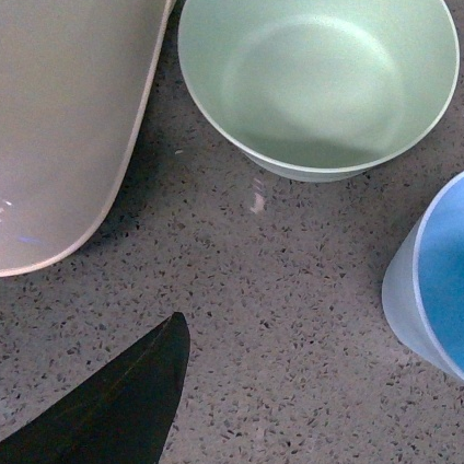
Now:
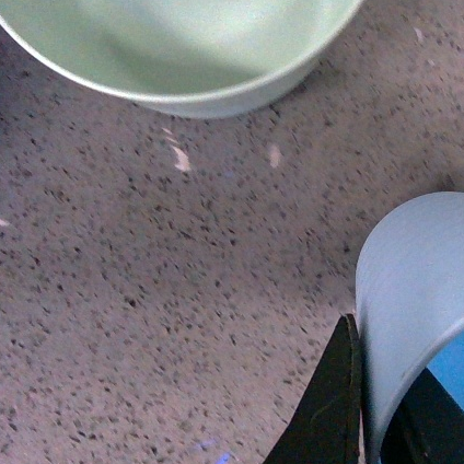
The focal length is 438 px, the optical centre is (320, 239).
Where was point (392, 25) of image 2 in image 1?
[446, 112]
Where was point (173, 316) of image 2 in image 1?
[301, 332]
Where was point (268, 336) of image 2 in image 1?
[374, 346]
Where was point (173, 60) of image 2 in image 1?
[293, 140]
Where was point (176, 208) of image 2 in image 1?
[299, 249]
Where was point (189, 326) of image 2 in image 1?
[314, 340]
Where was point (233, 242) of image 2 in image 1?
[343, 274]
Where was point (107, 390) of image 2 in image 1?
[253, 392]
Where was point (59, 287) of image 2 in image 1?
[212, 311]
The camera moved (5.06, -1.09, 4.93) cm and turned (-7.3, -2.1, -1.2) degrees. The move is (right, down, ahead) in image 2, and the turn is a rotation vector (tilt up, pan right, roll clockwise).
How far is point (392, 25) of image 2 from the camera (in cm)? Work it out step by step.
Match in image 1: (446, 112)
Lens distortion: small
With the camera's turn undone = (446, 112) rotated by (7.3, 2.1, 1.2) degrees = (473, 50)
Disparity in x = 473 - 392 = 81 px
Pixels from centre = 473 - 320 = 153 px
Depth = (focal length * move right - pixels from centre * move ahead) / disparity = (438 * 5.06 - 153 * 4.93) / 81 = (2216.28 - 754.29) / 81 = 1461.99 / 81 = 18.0 cm
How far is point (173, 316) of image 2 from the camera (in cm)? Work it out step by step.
Match in image 1: (301, 332)
Lens distortion: small
With the camera's turn undone = (301, 332) rotated by (7.3, 2.1, 1.2) degrees = (316, 275)
Disparity in x = 316 - 173 = 143 px
Pixels from centre = 316 - 320 = -4 px
Depth = (focal length * move right - pixels from centre * move ahead) / disparity = (438 * 5.06 - (-4) * 4.93) / 143 = (2216.28 - (-19.72)) / 143 = 2236 / 143 = 15.6 cm
